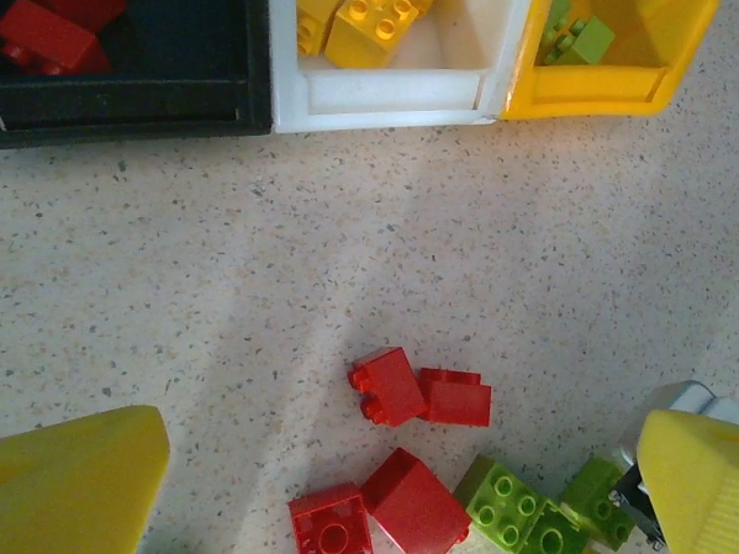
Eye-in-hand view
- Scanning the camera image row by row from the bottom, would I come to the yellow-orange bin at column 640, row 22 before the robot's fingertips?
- no
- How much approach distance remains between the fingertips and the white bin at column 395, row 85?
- 17.7 centimetres
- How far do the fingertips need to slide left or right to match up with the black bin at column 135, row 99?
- left by 11.2 centimetres
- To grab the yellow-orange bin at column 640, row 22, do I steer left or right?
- right
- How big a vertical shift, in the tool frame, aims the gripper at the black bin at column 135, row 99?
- up by 4.1 centimetres
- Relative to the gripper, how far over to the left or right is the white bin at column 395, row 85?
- left by 0.4 centimetres
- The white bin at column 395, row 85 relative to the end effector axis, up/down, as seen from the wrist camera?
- up by 4.1 centimetres
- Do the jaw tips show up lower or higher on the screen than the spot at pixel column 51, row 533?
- higher
